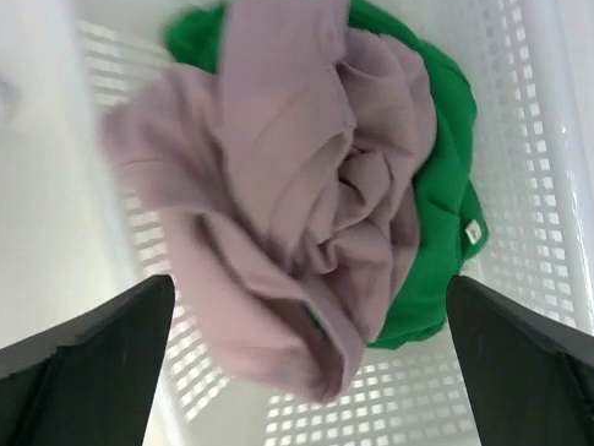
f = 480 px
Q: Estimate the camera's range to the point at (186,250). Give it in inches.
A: 10.6 in
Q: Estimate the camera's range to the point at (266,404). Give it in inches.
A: 13.5 in
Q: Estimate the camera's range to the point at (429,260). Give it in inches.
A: 11.5 in
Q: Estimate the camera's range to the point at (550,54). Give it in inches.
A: 9.6 in
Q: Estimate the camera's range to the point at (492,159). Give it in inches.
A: 12.2 in
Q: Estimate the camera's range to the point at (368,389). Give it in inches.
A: 13.2 in
